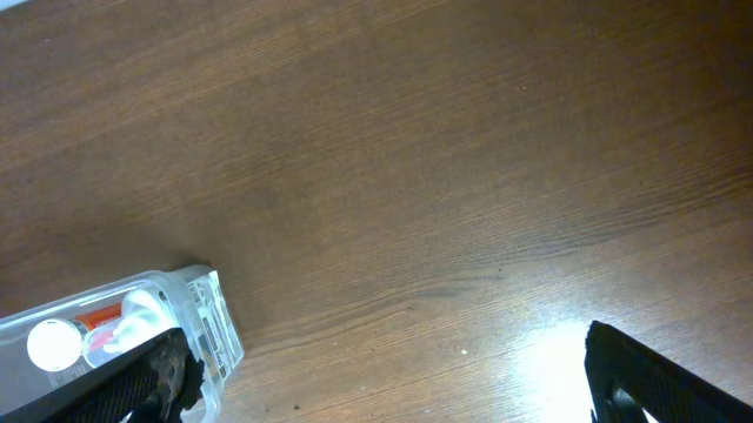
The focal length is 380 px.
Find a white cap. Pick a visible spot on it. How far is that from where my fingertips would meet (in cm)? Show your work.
Where the fingertips would meet: at (372, 350), depth ≈ 9.5 cm
White cap: at (53, 342), depth ≈ 24.9 cm
Forward = object depth - fingertip depth = 24.9 - 9.5 = 15.4 cm
Right of the fingertips ≈ -21.1 cm
Down from the fingertips ≈ 5.3 cm
Straight-line distance = √(forward² + right² + down²) = √(15.4² + (-21.1)² + 5.3²) = 26.7 cm
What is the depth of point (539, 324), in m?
0.384
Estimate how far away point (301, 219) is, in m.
0.384
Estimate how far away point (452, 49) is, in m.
0.373
